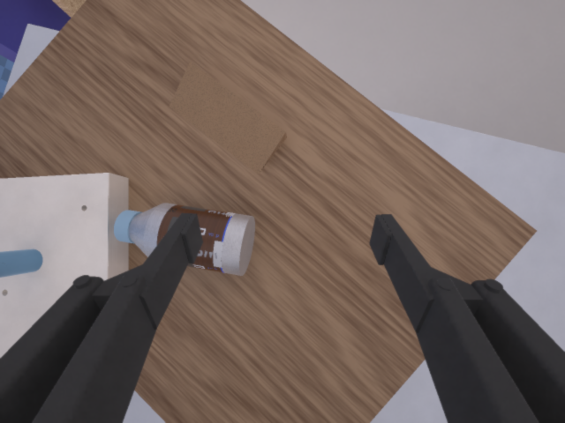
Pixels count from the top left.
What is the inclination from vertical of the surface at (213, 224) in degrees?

55

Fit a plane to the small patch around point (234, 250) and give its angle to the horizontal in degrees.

6

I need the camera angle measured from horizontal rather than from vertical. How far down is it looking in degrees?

85

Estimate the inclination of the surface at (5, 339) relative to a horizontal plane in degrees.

0

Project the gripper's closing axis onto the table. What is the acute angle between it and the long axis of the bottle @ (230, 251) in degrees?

8

